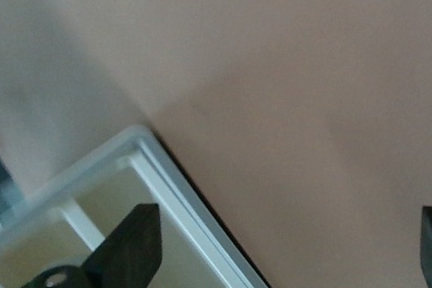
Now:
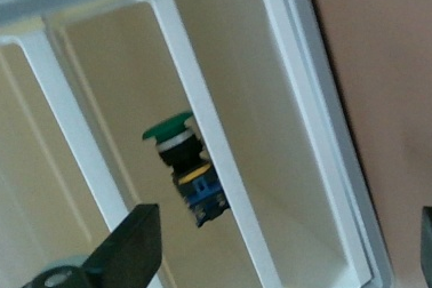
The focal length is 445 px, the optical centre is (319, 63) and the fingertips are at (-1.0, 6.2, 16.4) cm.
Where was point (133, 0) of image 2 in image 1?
[48, 218]
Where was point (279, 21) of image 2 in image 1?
[164, 195]
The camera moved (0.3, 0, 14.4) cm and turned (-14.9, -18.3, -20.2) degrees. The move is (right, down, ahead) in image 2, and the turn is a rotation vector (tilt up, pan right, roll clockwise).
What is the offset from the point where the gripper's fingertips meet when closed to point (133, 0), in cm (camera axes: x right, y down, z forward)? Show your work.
In image 1: (48, 218)
Lens distortion: small
Without the rotation = (48, 218) rotated by (14.9, 18.3, 20.2) degrees = (207, 23)
Parallax in x = 207 - 133 = 74 px
Pixels from centre = 207 - 319 = -112 px
Depth = (focal length · move right - pixels from centre · move ahead) / parallax = (445 · 0.3 - (-112) · 14.4) / 74 = (133.5 - (-1612.8)) / 74 = 1746.3 / 74 = 23.6 cm
Right of the camera = (x - centre x) · depth / focal length = (133 - 319) · 23.6 / 445 = -9.9 cm
Down from the camera = (y - centre y) · depth / focal length = (0 - 63) · 23.6 / 445 = -3.3 cm
Offset = (right, down, depth) - fingertips = (-9.9, -3.3, 23.6) - (-1.0, 6.2, 16.4) = (-8.9, -9.5, 7.2) cm
Between the fingers? no
